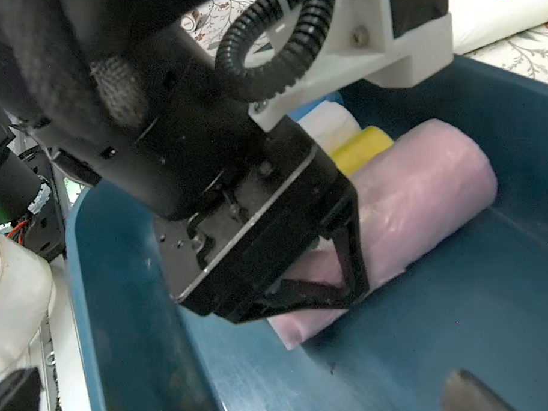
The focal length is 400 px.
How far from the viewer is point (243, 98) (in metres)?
0.124

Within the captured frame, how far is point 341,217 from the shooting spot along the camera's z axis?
0.468 feet

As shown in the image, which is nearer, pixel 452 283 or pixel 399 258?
pixel 399 258

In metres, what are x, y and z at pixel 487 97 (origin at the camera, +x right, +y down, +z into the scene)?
(0.113, -0.055, 0.219)

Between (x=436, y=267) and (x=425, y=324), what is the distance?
0.031 m

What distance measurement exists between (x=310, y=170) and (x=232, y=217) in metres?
0.029

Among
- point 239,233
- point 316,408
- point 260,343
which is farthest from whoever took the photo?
point 260,343

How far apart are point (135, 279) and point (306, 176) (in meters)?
0.212

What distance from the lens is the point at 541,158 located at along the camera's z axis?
0.213m

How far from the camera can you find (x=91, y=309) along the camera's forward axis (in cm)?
22.4

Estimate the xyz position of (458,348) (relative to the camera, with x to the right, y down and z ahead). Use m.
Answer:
(0.089, 0.063, 0.211)

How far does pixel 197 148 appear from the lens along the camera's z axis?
129 mm

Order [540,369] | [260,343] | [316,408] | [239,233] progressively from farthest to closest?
1. [260,343]
2. [316,408]
3. [540,369]
4. [239,233]

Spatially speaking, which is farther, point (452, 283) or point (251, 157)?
point (452, 283)

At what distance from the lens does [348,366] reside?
0.225 meters

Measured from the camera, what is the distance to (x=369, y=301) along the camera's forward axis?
24.0 centimetres

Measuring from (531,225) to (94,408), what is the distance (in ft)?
0.772

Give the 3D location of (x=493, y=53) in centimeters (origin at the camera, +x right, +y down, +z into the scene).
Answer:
(17.3, -11.4, 32.4)

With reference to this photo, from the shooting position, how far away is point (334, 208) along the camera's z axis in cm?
13.4

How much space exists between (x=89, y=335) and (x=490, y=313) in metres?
0.203

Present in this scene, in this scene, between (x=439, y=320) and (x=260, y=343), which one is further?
(x=260, y=343)

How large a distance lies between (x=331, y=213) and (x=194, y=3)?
0.085 m

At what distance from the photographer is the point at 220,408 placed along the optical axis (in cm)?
23.8
